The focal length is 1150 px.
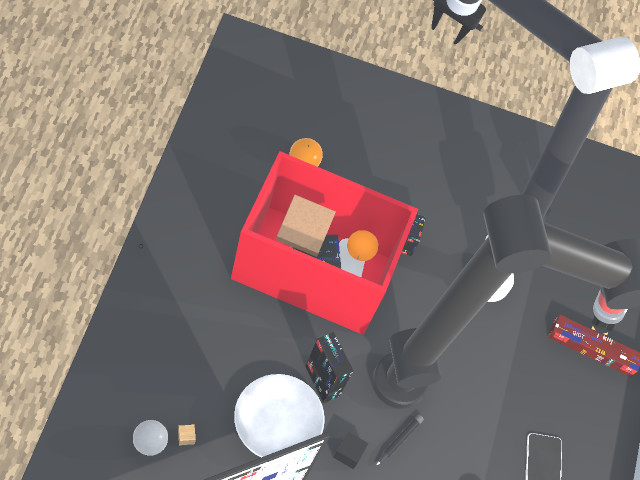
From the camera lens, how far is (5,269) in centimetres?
307.2

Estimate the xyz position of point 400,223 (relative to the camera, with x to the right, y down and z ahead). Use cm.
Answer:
(16.4, -3.4, 233.7)

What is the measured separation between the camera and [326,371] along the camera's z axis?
2.215m

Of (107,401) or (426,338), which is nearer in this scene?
(426,338)

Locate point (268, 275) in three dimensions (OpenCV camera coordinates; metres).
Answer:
(-0.104, 0.072, 2.317)

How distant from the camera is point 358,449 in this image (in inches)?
87.76

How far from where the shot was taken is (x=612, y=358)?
2412mm

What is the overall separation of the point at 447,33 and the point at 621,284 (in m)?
1.917

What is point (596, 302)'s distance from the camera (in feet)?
6.814

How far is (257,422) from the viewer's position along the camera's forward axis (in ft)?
7.429

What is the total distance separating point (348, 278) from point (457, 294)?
33.1 cm

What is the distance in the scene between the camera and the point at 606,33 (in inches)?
148.16

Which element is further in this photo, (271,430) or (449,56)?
(449,56)

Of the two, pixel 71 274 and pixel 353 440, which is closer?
pixel 353 440

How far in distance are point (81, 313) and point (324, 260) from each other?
987mm

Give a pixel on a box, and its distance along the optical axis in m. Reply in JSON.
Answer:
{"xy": [305, 225], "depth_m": 2.285}

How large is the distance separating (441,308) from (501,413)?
0.468 m

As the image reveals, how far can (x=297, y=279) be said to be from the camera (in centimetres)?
228.4
